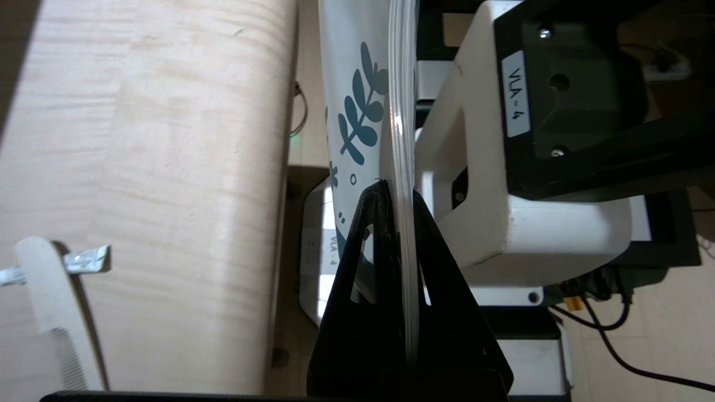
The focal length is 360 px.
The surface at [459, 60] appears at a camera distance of 9 inches.
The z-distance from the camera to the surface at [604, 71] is 6 inches.
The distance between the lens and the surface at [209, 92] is 12 inches.
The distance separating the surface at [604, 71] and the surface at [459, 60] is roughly 4 inches.
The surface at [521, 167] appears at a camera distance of 6 inches.
